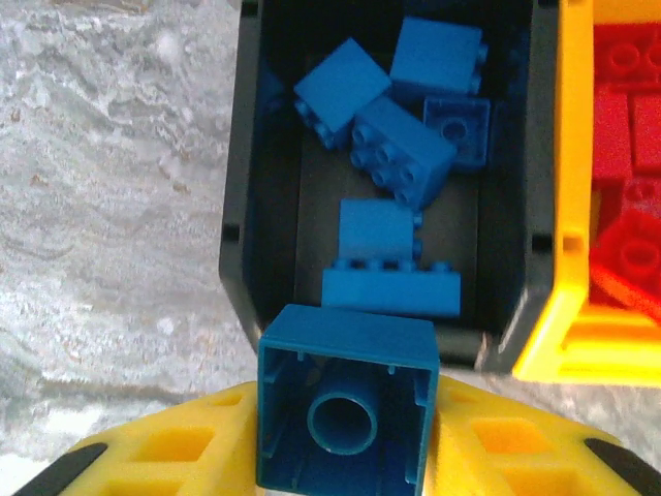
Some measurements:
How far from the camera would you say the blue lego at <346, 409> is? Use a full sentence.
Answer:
The distance from the camera to the blue lego at <346, 409> comes out to 87 mm.
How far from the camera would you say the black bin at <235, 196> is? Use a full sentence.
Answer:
The distance from the camera to the black bin at <235, 196> comes out to 155 mm.
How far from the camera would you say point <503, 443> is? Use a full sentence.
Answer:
The distance from the camera to point <503, 443> comes out to 70 mm.
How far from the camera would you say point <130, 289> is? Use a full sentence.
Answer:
The distance from the camera to point <130, 289> comes out to 243 mm.
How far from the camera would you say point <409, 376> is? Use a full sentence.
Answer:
The distance from the camera to point <409, 376> comes out to 85 mm.
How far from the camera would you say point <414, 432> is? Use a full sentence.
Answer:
The distance from the camera to point <414, 432> comes out to 84 mm.
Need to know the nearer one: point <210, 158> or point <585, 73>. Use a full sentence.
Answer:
Depth-wise, of point <210, 158> and point <585, 73>, the nearer is point <585, 73>.
